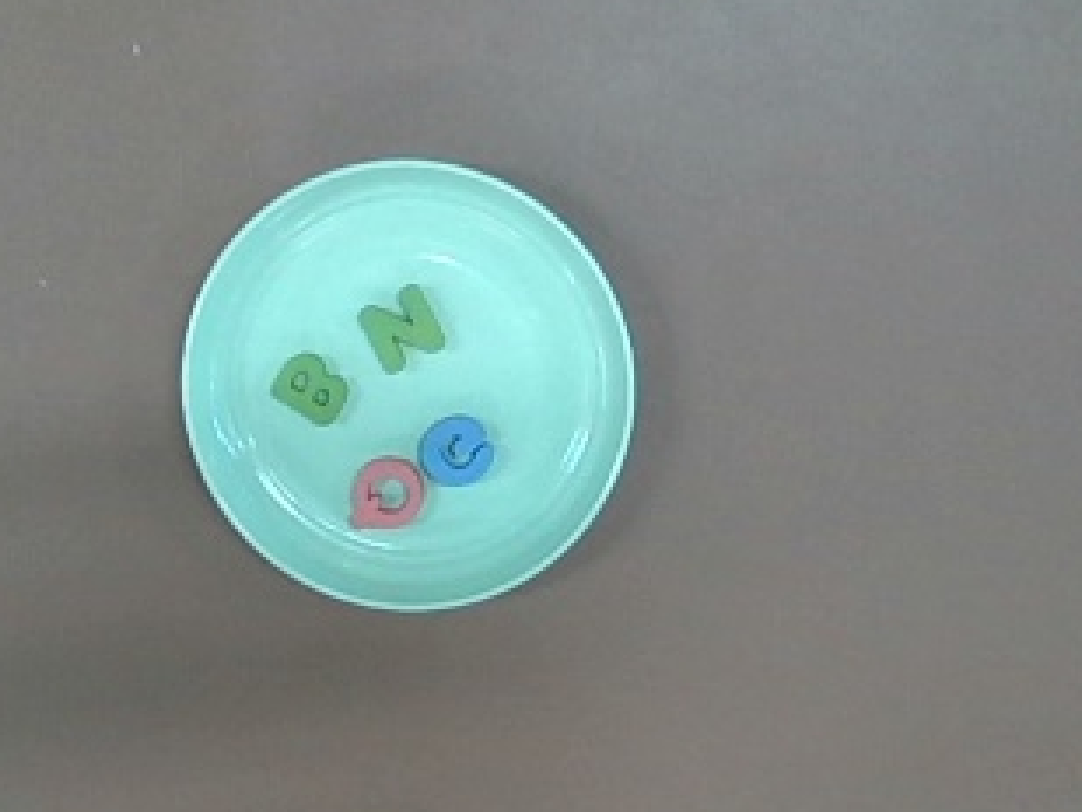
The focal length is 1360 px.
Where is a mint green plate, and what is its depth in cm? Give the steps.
Position in the image: (253, 491)
Edge pixels: (180, 386), (635, 386)
Span in pixels = 635 - 180 = 455 px
Real span ~ 19.9 cm
Distance from the camera = focal length * real span / span in pixels = 1360 * 19.9 / 455 = 59.5 cm
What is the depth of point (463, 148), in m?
0.591
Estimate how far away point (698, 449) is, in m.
0.619
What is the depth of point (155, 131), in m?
0.593
